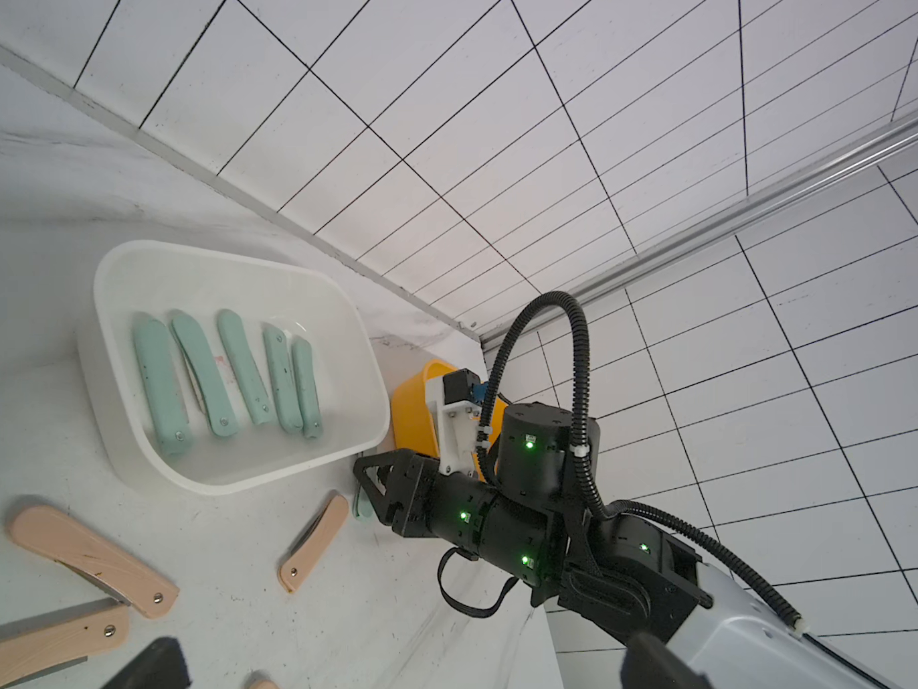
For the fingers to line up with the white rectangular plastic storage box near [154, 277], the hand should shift 6.8 in left.
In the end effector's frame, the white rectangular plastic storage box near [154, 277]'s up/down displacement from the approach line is 0.6 in up.
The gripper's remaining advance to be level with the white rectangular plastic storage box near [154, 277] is 10.5 in.
